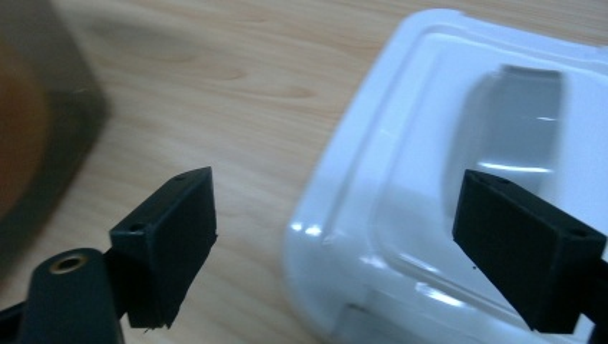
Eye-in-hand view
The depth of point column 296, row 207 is 158 mm.
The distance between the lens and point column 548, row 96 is 137 mm.
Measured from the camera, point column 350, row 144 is 173 mm away.
